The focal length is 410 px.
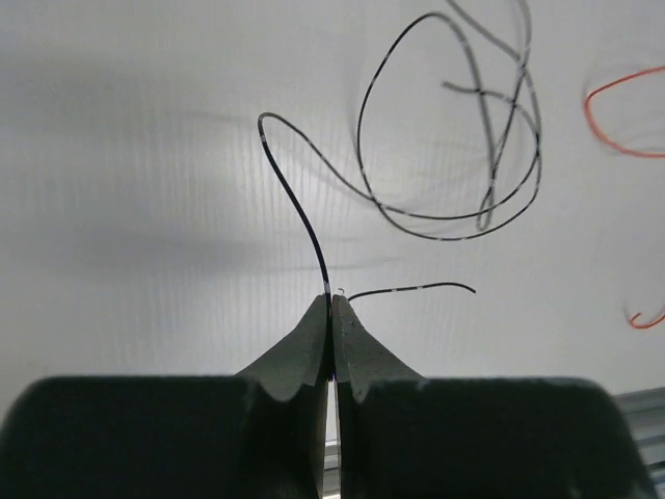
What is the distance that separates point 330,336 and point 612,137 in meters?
0.268

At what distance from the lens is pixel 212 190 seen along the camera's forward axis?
0.198 meters

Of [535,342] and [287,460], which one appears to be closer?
[287,460]

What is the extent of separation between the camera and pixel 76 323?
0.194 metres

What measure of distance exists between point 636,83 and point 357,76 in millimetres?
196

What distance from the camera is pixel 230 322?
21.6 centimetres

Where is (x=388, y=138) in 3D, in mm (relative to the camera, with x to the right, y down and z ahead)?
(36, -66, 217)

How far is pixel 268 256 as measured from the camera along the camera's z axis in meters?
0.214

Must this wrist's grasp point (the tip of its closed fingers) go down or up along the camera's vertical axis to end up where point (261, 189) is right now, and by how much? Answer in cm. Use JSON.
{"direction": "up", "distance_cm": 5.3}

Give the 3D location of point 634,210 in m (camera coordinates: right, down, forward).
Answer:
(0.225, -0.037, 0.281)

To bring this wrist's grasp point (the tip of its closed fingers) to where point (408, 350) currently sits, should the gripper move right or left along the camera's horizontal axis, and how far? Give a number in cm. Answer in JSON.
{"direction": "right", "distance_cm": 5.6}

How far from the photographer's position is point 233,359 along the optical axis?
222mm

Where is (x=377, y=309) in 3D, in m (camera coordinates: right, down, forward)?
(0.033, 0.028, 0.241)

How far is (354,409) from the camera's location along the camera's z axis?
0.132 ft

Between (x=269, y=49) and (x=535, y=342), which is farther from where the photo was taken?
(x=535, y=342)

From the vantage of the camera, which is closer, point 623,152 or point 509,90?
point 509,90

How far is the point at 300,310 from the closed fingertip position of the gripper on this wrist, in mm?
79

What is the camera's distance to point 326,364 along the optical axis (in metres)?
0.086

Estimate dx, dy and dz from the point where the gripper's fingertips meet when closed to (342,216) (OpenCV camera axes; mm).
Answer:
(12, -41, 71)

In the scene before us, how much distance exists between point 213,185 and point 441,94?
0.435ft

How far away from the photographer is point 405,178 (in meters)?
0.225

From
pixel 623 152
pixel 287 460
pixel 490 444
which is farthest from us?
pixel 623 152

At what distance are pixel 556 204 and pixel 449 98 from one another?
106mm

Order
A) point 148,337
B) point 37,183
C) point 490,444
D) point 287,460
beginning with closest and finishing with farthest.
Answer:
point 490,444, point 287,460, point 37,183, point 148,337

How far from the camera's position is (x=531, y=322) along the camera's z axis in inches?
10.99

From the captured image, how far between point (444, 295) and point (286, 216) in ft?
0.371

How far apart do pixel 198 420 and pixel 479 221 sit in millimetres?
243
